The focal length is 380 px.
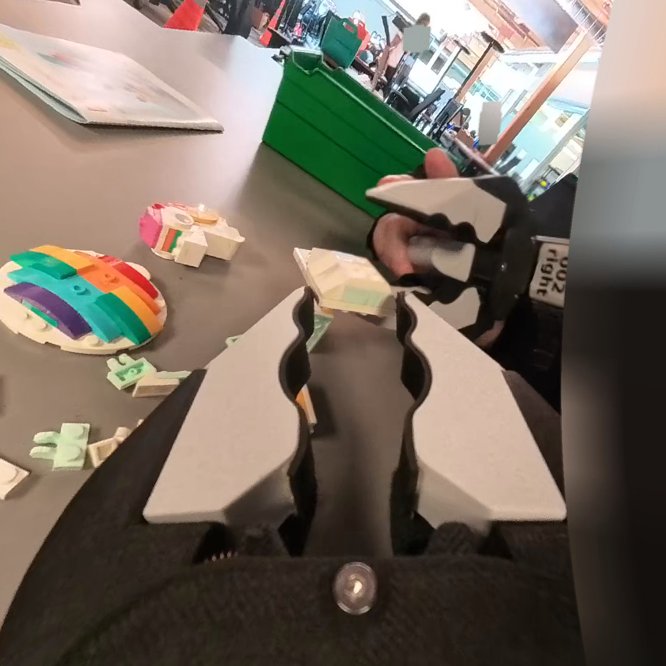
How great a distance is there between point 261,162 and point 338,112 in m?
0.104

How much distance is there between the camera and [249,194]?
34.7 centimetres

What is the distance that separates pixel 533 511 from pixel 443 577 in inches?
0.86

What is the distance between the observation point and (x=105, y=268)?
0.185 m

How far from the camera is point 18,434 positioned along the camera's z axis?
0.433 feet

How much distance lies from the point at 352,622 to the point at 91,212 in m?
0.246

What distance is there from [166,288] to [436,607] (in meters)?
0.203

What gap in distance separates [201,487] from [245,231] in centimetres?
25.9

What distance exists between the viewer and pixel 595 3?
4.157 metres

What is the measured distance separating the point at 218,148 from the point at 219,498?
0.391 metres

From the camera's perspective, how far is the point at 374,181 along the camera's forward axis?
1.525 ft

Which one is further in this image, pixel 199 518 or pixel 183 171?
pixel 183 171

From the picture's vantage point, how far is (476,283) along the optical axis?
0.760 ft

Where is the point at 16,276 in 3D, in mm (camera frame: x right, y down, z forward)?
(-127, -23, 163)

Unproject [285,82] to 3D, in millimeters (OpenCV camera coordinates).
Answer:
(-49, -272, 412)

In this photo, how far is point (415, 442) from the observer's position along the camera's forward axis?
0.244ft

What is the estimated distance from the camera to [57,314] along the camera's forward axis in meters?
0.156

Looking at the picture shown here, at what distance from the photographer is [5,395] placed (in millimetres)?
138

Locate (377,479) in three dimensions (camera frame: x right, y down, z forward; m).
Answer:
(0.024, 0.077, 0.196)
